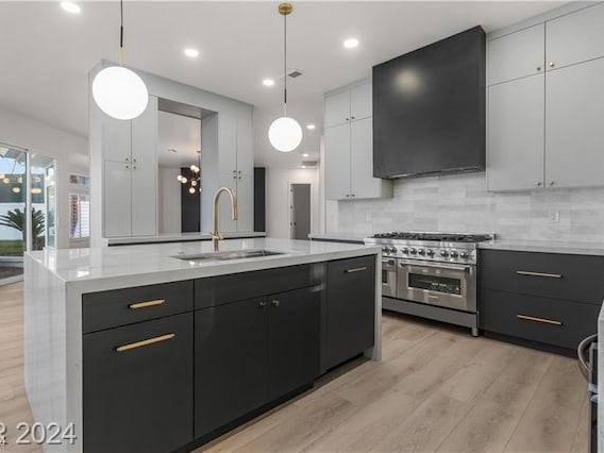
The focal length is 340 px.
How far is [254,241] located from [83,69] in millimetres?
3048

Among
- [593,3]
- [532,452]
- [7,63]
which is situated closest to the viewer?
[532,452]

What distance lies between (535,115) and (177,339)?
10.8 feet

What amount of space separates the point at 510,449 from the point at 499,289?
1623mm

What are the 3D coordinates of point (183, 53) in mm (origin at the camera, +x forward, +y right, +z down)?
(3444, -1238, -1798)

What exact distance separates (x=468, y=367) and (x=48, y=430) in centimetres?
254

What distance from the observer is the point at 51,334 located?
128 centimetres

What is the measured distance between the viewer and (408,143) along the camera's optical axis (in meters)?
3.58

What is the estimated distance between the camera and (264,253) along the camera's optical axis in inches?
87.9

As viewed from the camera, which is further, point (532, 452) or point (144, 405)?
point (532, 452)

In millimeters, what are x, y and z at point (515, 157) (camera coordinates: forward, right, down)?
(3062, 1885, -609)

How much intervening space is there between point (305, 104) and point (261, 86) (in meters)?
1.02

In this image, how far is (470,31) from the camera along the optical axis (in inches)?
123

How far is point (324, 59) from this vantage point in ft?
11.9

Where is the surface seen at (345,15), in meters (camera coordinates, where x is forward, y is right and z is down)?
(2.87, 0.36, -1.79)

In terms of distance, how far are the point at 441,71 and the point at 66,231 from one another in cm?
706

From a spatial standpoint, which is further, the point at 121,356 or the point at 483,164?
the point at 483,164

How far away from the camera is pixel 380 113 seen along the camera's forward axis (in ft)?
12.5

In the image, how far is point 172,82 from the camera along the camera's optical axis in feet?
13.5

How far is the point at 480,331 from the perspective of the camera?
3.18 metres

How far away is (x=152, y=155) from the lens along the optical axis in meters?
3.96

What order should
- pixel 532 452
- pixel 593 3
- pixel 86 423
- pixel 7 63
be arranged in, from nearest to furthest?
pixel 86 423
pixel 532 452
pixel 593 3
pixel 7 63

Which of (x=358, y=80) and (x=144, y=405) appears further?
(x=358, y=80)
